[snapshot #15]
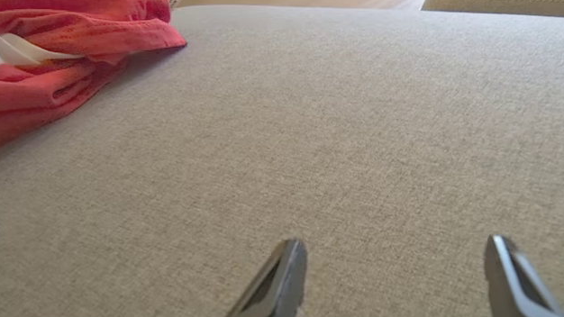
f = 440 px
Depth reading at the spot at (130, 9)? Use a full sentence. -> In camera coordinates, the spot at (130, 9) has a depth of 32.7 cm.
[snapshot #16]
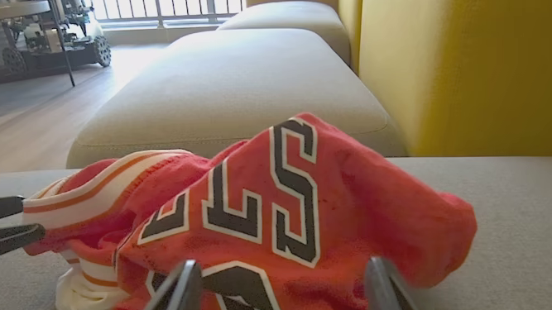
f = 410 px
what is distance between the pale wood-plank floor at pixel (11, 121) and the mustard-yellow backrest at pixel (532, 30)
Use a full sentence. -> As the crow flies, the pale wood-plank floor at pixel (11, 121) to the mustard-yellow backrest at pixel (532, 30) is 212.1 cm.
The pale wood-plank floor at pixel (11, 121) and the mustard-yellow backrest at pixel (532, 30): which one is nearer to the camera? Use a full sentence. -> Between the pale wood-plank floor at pixel (11, 121) and the mustard-yellow backrest at pixel (532, 30), the lens is nearest to the mustard-yellow backrest.
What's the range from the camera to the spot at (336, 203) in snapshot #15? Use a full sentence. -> The distance between the lens and the spot at (336, 203) in snapshot #15 is 16.3 cm.
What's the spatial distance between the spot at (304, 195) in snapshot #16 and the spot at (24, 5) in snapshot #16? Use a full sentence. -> distance from the spot at (304, 195) in snapshot #16 to the spot at (24, 5) in snapshot #16 is roughly 250.0 cm
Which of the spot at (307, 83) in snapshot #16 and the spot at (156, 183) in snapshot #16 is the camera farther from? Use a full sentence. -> Of the spot at (307, 83) in snapshot #16 and the spot at (156, 183) in snapshot #16, the more remote from the camera is the spot at (307, 83) in snapshot #16.
